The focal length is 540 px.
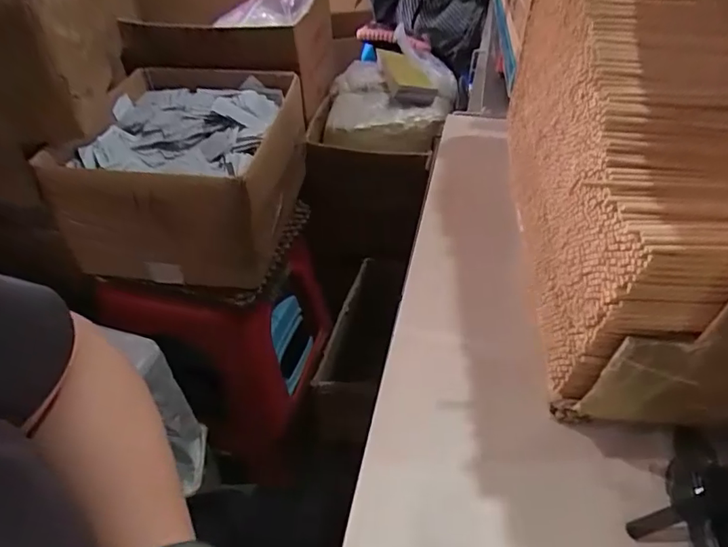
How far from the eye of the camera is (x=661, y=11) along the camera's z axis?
43.0 centimetres

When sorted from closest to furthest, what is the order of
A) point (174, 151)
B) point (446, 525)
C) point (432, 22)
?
point (446, 525) < point (174, 151) < point (432, 22)

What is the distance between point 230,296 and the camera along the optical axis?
795 millimetres

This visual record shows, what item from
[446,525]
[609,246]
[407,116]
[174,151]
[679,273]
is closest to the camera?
[679,273]

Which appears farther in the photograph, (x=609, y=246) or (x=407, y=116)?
(x=407, y=116)

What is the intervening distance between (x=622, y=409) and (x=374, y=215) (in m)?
0.707

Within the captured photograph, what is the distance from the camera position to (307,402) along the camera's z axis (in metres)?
0.895

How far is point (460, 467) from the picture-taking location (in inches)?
17.65

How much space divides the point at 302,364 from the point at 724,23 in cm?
92.9

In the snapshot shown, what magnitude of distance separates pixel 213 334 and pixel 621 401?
2.099 ft

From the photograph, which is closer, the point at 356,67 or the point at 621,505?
the point at 621,505

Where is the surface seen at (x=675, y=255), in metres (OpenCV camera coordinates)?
(0.189, -0.011, 0.326)

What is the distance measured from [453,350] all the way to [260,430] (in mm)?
536

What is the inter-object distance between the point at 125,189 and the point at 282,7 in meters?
0.518

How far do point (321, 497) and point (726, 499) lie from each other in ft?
2.205

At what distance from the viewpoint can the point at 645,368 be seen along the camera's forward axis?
1.237 ft

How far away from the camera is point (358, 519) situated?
42.2cm

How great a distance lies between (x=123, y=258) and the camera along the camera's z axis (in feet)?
2.528

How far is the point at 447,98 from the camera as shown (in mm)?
1045

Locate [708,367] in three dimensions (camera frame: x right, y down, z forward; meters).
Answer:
(0.237, 0.065, 0.369)

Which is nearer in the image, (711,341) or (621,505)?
(711,341)

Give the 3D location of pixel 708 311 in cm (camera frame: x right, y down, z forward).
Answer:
(22.6, 2.5, 35.2)

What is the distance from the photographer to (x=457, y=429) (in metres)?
0.469
